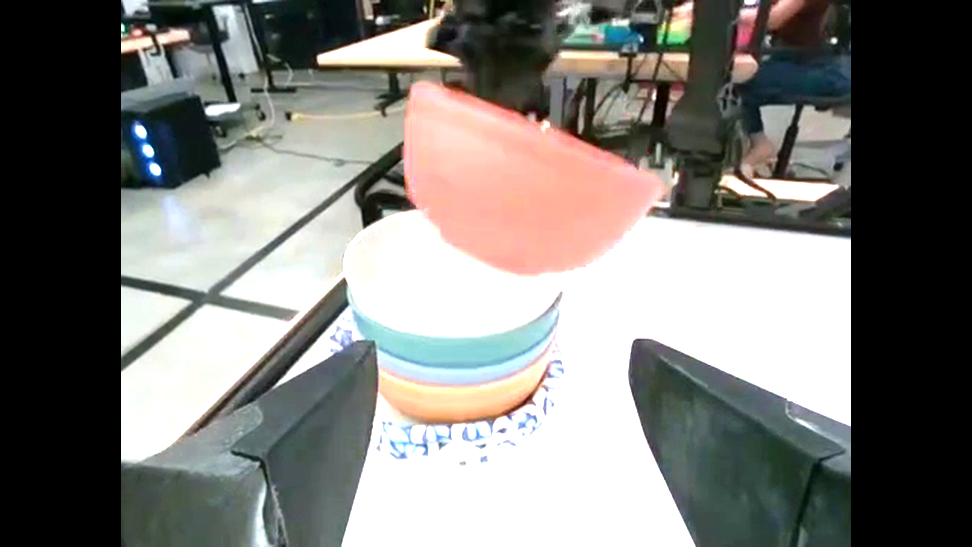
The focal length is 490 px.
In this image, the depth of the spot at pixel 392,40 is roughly 2.34 metres.
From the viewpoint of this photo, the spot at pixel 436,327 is 0.29 metres away.
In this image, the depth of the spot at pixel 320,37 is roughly 4.53 metres.
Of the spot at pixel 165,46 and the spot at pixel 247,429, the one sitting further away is the spot at pixel 165,46.
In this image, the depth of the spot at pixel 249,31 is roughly 4.25 metres.
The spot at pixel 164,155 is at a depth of 2.94 metres.
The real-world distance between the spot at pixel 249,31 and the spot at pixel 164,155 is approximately 1.94 metres.
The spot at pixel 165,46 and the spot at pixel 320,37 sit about 1.67 metres from each other.
